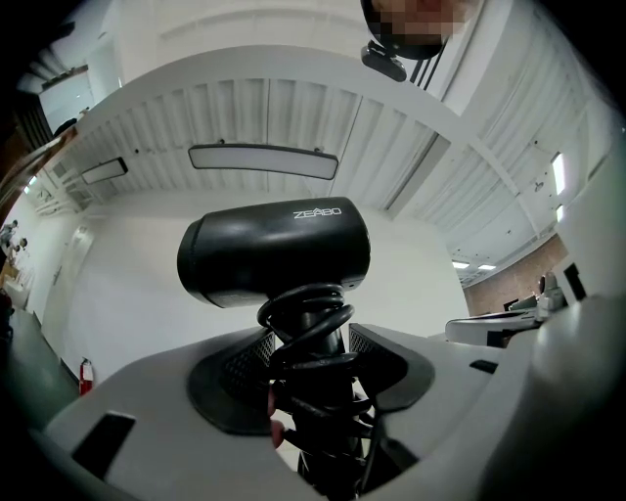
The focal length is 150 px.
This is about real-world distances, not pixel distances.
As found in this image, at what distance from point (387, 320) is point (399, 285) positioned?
14.35 inches

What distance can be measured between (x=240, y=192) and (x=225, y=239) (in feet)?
5.742

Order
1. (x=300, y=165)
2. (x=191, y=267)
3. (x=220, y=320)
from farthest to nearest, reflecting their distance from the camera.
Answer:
(x=300, y=165)
(x=220, y=320)
(x=191, y=267)

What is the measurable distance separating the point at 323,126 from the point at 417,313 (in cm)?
181.1

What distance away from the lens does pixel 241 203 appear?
4.673 feet

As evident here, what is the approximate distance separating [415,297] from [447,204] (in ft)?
4.584

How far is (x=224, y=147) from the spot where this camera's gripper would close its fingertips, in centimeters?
124.3

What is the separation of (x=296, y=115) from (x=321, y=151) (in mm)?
373

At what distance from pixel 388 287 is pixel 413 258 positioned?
54.0 cm

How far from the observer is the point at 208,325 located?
0.816m

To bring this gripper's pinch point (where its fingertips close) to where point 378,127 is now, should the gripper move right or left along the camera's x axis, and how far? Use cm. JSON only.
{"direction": "right", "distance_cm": 53.0}

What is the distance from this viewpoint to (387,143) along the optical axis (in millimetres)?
1060

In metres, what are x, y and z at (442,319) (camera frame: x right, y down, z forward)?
(1.299, 0.684, 1.126)

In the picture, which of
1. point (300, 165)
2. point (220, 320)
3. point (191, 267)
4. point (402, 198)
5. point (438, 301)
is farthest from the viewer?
point (402, 198)

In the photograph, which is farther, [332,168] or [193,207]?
[193,207]

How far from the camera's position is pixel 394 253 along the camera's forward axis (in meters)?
1.424

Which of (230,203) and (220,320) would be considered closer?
(220,320)

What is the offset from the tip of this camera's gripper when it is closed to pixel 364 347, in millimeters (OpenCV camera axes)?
(28, 14, -20)

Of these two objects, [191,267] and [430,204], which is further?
[430,204]

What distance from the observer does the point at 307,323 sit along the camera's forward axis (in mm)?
93

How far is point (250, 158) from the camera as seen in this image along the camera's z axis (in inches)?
36.09

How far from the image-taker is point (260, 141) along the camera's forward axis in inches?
42.97

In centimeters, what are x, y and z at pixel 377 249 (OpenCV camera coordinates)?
(63.8, -2.6, 141.1)

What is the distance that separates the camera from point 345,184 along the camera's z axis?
149.3cm

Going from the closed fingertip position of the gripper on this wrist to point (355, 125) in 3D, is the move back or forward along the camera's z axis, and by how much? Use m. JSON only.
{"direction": "forward", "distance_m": 0.859}

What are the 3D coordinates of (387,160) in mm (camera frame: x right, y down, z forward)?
(721, -880, 1210)

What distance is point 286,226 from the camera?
95mm
